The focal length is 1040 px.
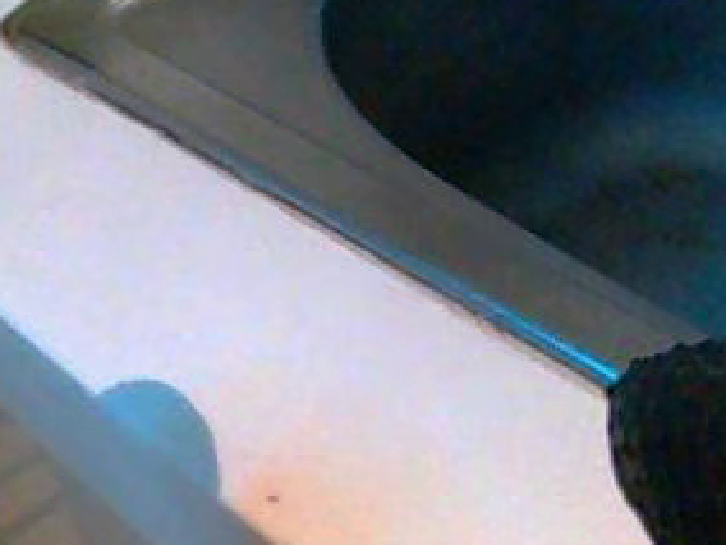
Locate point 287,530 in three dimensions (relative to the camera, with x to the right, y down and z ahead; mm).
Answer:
(-12, 41, 165)

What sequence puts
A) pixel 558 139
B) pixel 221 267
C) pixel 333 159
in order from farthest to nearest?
pixel 558 139 → pixel 333 159 → pixel 221 267

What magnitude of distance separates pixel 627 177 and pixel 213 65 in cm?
30.8

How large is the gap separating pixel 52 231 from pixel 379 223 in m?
0.070

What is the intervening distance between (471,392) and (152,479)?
0.060 metres

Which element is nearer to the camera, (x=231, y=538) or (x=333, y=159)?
(x=231, y=538)

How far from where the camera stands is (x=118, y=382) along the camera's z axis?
18.4 cm

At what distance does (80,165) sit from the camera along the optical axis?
0.756ft

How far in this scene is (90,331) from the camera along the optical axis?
0.193m

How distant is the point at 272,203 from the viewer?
22.5cm

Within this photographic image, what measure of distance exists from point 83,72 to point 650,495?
0.660 feet

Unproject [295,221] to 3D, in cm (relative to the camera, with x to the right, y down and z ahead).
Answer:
(-1.5, -1.1, 22.1)

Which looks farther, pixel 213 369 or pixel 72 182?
pixel 72 182

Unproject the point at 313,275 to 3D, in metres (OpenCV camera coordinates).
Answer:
(-0.011, 0.000, 0.209)

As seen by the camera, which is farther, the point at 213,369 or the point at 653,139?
the point at 653,139

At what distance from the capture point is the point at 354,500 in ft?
0.558

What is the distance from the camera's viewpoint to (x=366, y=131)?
250 mm

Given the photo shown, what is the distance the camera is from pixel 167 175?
229 mm

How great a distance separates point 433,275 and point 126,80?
10.0 centimetres

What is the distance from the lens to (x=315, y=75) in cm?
26.7

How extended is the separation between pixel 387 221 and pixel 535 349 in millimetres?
44

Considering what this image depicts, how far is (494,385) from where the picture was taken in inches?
7.51

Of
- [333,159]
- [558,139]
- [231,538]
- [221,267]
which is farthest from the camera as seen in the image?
[558,139]
